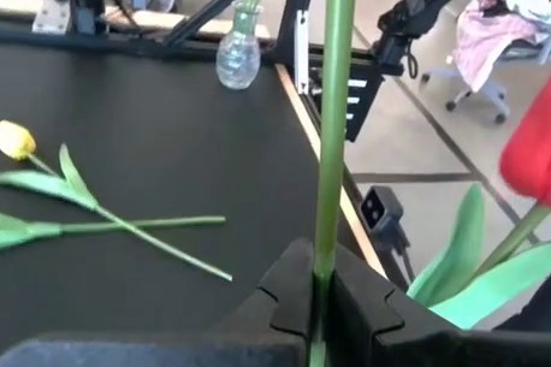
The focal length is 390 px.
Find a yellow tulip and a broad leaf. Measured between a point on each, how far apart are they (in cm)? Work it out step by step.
Yellow tulip: pixel (16, 141), depth: about 44.0 cm
Broad leaf: pixel (31, 181), depth: about 42.0 cm
Gap across the image: about 5.5 cm
Depth gap = 44.0 - 42.0 = 2.0 cm
Straight-line distance = sqrt(gap across the image^2 + depth gap^2) = sqrt(5.5^2 + 2.0^2) = 5.9 cm
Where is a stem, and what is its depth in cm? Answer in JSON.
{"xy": [167, 248], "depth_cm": 41.0}
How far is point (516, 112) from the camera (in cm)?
279.9
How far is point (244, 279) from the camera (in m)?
0.41
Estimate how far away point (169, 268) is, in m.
0.40
